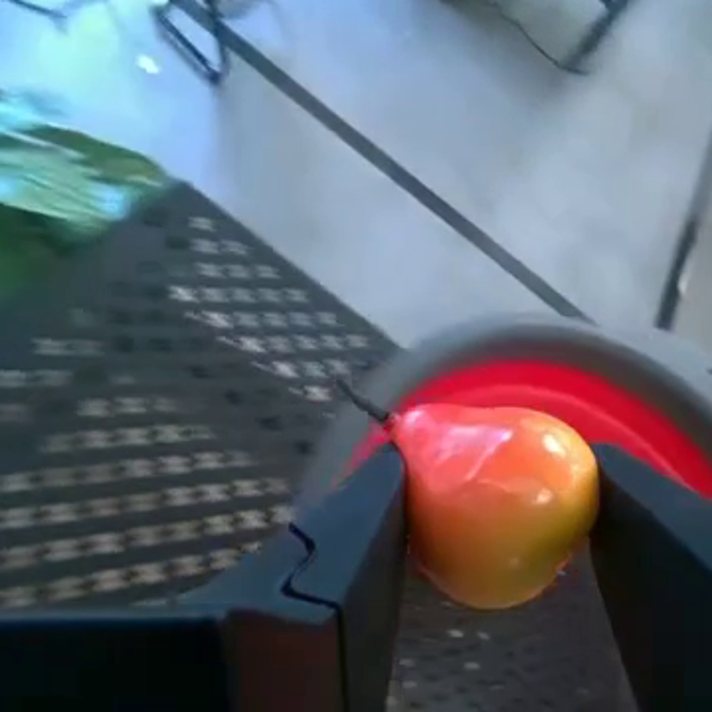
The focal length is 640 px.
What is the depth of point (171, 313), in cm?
23.8
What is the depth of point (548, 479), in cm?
8.6
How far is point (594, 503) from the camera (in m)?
0.09
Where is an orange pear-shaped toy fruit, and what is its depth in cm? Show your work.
Location: (499, 461)
Opposite edges: (484, 409), (523, 602)
Apparent span = √((523 − 484)² + (602 − 409)²) = 197 px
Actual span ≈ 2.8 cm
Distance = focal length × actual span / apparent span = 640 × 2.8 / 197 = 9.1 cm
